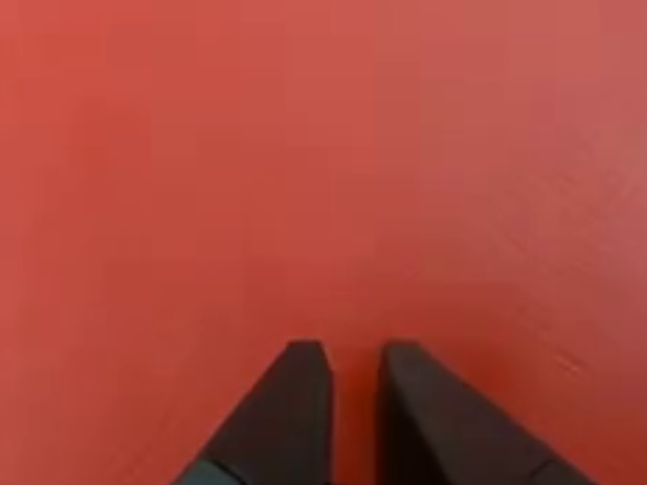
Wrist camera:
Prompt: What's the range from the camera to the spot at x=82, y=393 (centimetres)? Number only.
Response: 10.6

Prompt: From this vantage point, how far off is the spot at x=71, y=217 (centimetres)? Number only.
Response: 10.7

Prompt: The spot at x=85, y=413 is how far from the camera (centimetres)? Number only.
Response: 10.5

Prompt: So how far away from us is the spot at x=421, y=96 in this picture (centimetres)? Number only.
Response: 10.6

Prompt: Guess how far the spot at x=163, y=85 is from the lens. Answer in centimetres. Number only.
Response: 10.8

